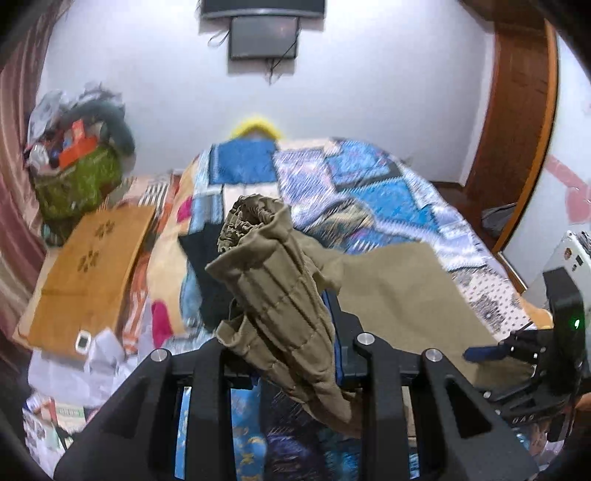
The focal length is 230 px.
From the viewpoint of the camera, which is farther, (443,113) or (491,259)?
(443,113)

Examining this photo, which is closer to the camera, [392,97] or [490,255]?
[490,255]

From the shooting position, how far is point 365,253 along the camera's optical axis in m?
0.351

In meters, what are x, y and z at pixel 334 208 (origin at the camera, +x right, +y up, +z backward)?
(0.089, 0.072, -0.527)

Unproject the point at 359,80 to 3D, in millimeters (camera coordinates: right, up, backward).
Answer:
(430, 1075, -1229)

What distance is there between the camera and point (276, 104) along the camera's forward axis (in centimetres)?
126.1

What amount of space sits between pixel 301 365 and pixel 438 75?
7.007ft

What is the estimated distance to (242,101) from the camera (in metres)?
1.199

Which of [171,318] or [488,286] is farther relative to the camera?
[488,286]

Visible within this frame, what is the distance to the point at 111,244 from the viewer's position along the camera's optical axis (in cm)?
46.1

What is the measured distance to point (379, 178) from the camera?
2.166ft

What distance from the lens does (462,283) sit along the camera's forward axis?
15.39 inches

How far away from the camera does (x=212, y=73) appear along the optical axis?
3.396ft

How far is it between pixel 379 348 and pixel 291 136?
1536 millimetres

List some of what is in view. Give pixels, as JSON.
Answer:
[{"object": "wooden lap table", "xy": [89, 274]}, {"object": "green bag", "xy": [78, 185]}, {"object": "gathered elastic waistband", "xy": [238, 229]}, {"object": "wooden door", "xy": [517, 122]}, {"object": "black garment", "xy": [205, 277]}]

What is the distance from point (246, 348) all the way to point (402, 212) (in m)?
0.505

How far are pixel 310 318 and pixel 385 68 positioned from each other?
176.1cm

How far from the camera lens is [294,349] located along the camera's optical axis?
75 millimetres
